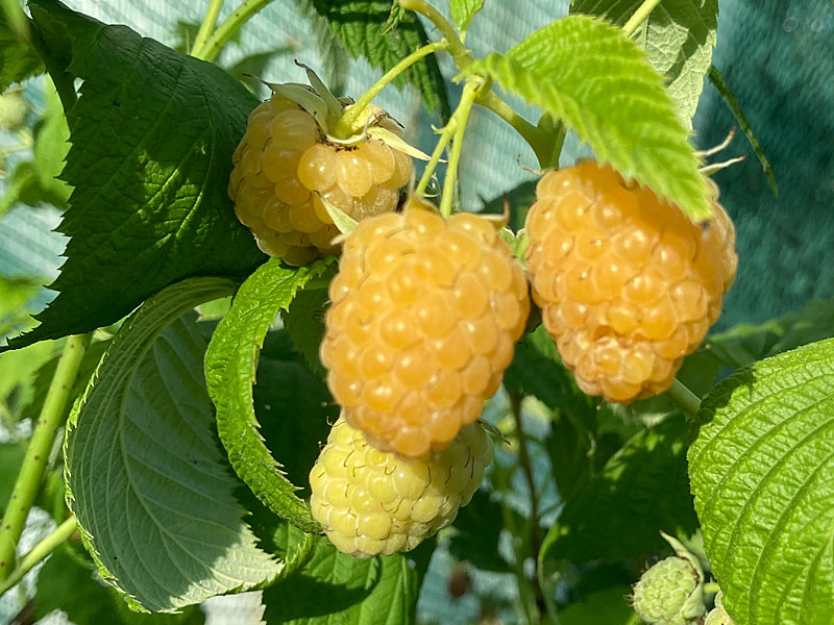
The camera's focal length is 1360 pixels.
**Question:** Find the true width of the ripe raspberry near (x=421, y=326).
**Answer:** My estimate is 2.2 cm.

**Question:** How far does the camera sit from the raspberry stem near (x=458, y=145)?
**Answer:** The depth is 13.4 cm.

**Question:** Roughly how long would you say the raspberry stem near (x=458, y=145) is?
**Answer:** 1.4 cm end to end.

